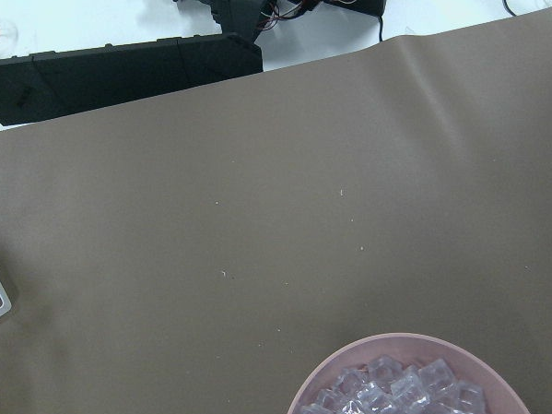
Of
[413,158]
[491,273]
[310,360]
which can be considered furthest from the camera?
[413,158]

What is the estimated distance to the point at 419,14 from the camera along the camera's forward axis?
2.500 ft

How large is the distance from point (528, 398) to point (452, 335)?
0.09m

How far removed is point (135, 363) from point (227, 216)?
7.19 inches

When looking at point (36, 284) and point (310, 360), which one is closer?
point (310, 360)

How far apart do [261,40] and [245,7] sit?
120mm

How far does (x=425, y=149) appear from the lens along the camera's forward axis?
528 mm

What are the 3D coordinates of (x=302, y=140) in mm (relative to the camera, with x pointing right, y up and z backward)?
(33, 83, -537)

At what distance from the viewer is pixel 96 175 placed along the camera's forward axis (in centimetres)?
52.3

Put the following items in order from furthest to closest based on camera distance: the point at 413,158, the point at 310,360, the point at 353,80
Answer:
1. the point at 353,80
2. the point at 413,158
3. the point at 310,360

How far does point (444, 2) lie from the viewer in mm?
773

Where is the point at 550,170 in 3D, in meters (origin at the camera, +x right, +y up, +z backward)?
(0.328, 0.044, -0.512)

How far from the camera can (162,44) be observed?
1.782 ft

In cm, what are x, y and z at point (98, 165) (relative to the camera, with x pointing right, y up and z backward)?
(-22.0, 5.1, -52.9)

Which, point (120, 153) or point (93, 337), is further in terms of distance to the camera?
point (120, 153)

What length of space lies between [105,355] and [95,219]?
155mm

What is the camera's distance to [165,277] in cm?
46.9

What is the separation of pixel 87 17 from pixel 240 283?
0.61 m

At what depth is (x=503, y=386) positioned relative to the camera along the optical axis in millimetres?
327

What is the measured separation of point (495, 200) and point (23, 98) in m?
0.63

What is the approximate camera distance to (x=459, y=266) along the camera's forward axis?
1.530ft

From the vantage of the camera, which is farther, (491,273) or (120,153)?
(120,153)

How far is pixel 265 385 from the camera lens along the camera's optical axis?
1.379 feet
